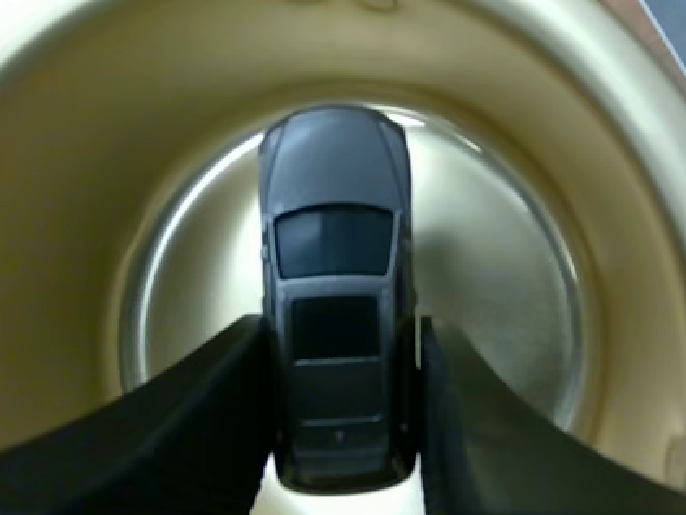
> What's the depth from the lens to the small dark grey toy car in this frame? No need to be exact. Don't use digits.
ten centimetres
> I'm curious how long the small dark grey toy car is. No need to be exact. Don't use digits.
seven centimetres
